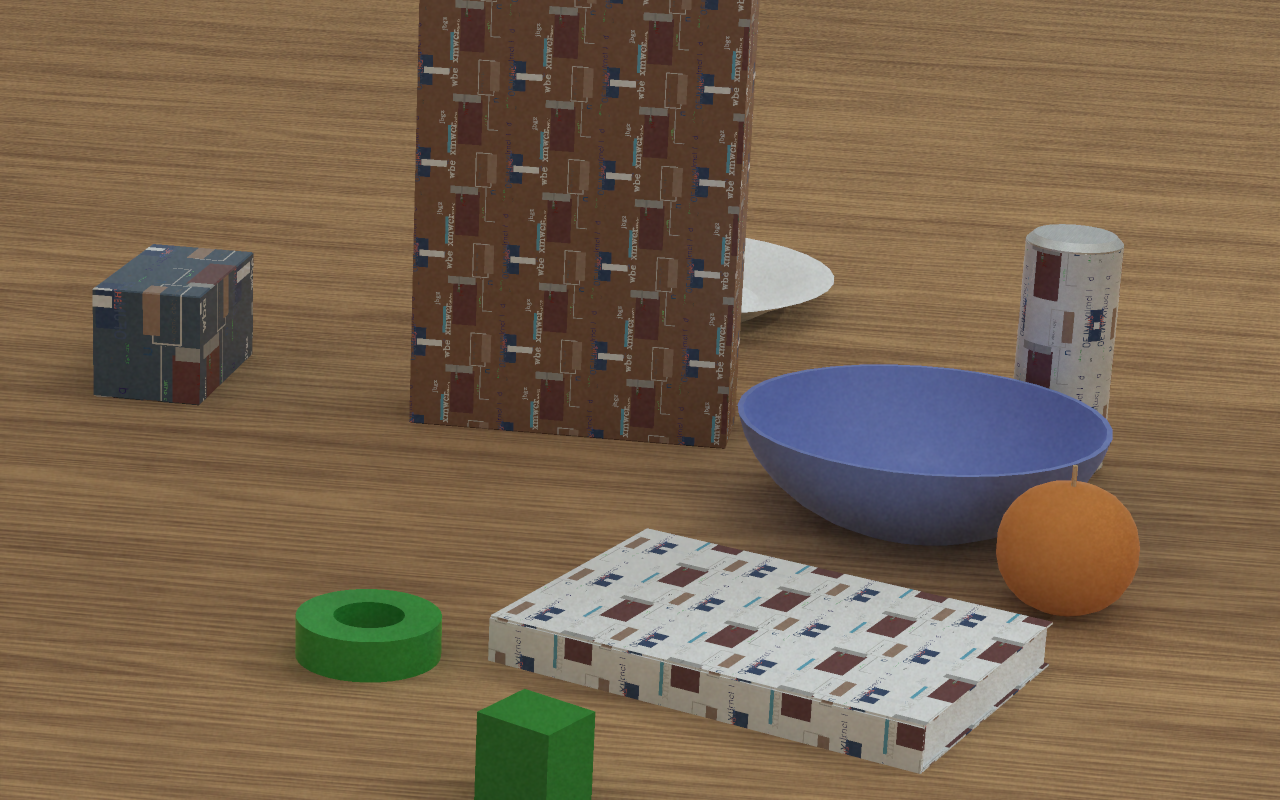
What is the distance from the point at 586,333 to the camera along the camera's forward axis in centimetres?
158.2

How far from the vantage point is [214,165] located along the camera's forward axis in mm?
2224

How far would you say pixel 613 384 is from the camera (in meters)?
1.588

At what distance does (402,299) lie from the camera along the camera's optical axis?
1.866 meters

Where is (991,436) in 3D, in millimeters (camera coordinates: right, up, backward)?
(191, -20, -1549)

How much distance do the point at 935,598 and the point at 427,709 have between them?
25.1cm

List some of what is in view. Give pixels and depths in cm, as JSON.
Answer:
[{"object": "bowl", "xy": [918, 440], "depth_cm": 155.8}]

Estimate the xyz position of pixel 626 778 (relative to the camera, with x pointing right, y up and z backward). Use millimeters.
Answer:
(-6, -155, -1164)

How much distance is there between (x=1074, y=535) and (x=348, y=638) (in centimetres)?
34.5

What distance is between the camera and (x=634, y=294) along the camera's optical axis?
1.572m

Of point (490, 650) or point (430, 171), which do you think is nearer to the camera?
point (490, 650)

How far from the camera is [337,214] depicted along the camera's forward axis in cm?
208.7

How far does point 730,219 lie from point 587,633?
0.365 meters

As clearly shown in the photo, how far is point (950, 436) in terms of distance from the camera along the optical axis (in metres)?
1.557

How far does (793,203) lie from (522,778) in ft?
3.692

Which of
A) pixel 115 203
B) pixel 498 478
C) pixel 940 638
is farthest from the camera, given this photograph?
pixel 115 203

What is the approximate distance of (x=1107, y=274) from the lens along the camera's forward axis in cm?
153.2

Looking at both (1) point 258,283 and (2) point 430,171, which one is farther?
(1) point 258,283
